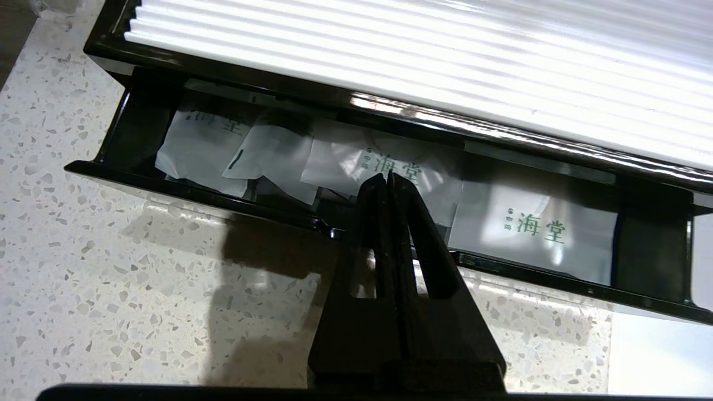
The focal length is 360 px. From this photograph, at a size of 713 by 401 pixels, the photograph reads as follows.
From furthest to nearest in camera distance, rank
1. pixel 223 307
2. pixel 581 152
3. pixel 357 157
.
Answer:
pixel 223 307, pixel 357 157, pixel 581 152

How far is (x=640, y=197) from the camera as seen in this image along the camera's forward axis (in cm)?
13.0

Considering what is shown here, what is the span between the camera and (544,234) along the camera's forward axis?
0.139m

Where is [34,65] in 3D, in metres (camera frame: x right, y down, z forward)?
(-0.164, -0.072, 0.182)

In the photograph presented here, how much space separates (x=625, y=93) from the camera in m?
0.117

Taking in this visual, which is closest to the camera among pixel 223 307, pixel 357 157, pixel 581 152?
pixel 581 152

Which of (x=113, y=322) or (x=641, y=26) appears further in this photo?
(x=113, y=322)

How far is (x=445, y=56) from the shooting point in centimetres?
11.7

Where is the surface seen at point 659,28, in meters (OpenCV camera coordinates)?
(0.104, -0.062, 0.123)

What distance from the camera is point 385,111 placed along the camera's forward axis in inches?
4.43

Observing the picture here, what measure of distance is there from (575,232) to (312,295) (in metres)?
0.112

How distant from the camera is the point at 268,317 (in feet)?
0.526

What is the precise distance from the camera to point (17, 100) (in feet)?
0.582

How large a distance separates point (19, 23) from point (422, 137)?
0.222 m

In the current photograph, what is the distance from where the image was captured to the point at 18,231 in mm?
163

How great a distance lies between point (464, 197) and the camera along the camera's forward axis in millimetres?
141

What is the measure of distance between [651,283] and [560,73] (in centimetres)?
8.2

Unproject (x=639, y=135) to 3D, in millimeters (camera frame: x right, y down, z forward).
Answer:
(91, -23, 114)

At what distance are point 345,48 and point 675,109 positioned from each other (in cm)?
11.0

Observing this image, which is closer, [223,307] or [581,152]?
[581,152]

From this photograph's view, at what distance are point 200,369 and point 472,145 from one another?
143 mm

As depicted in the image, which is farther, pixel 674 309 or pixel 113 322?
pixel 113 322

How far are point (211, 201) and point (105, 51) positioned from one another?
0.188ft
